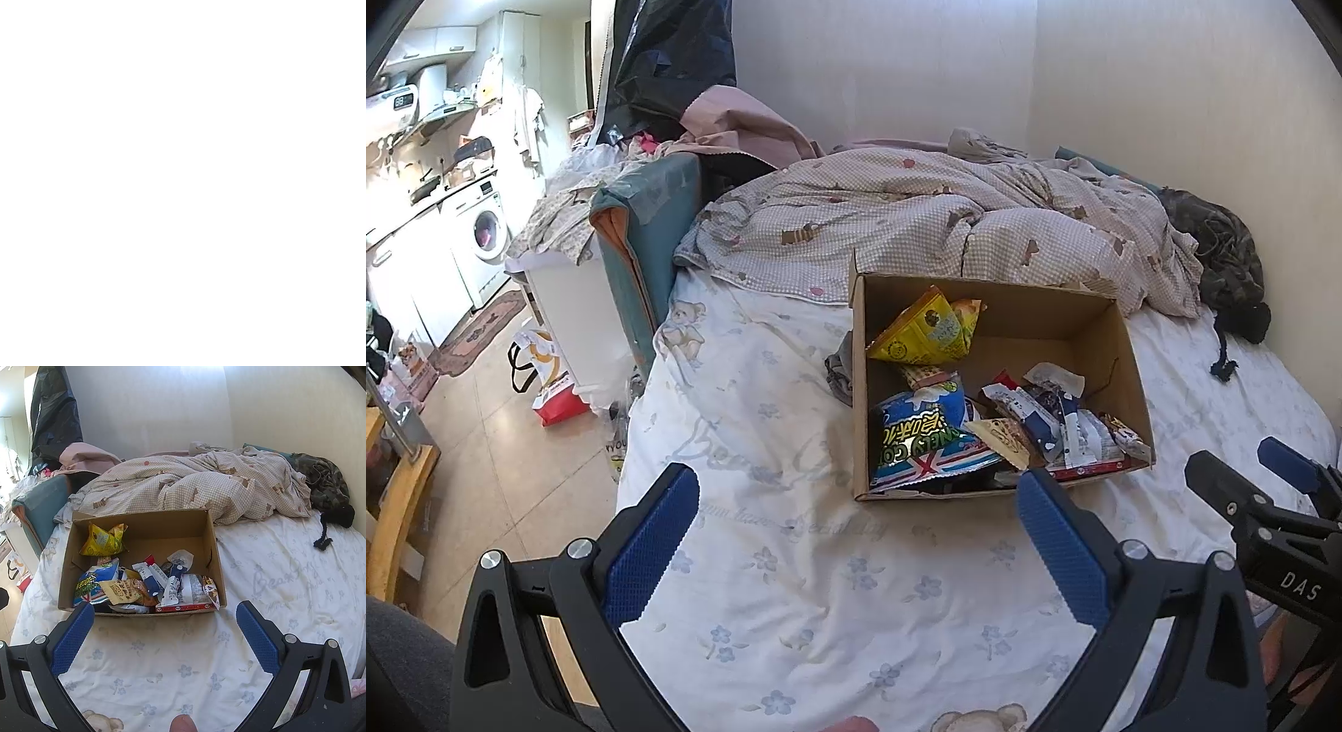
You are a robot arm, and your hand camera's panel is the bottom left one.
What depth would a depth sensor at the camera report for the blue bag near (93, 584)? Answer in a sentence.
Seen from the camera, the blue bag near (93, 584) lies at a depth of 25.4 centimeters.
What depth would a depth sensor at the camera report for the yellow bag near (103, 541)? Answer in a sentence.
Seen from the camera, the yellow bag near (103, 541) lies at a depth of 29.4 centimeters.
What depth would a depth sensor at the camera report for the surface at (78, 426)? Answer in a sentence.
Seen from the camera, the surface at (78, 426) lies at a depth of 77.8 centimeters.
What depth would a depth sensor at the camera report for the surface at (256, 429)? Answer in a sentence.
Seen from the camera, the surface at (256, 429) lies at a depth of 118.2 centimeters.
What depth would a depth sensor at the camera report for the surface at (127, 700)? Answer in a sentence.
Seen from the camera, the surface at (127, 700) lies at a depth of 17.7 centimeters.
What depth would a depth sensor at the camera report for the surface at (214, 648)? Answer in a sentence.
Seen from the camera, the surface at (214, 648) lies at a depth of 25.4 centimeters.
Which is closer to the camera if you compare the surface at (154, 423) and the surface at (173, 565)? Answer in a sentence.
Looking at the surface at (154, 423) and the surface at (173, 565), what sits nearer the lens is the surface at (173, 565).
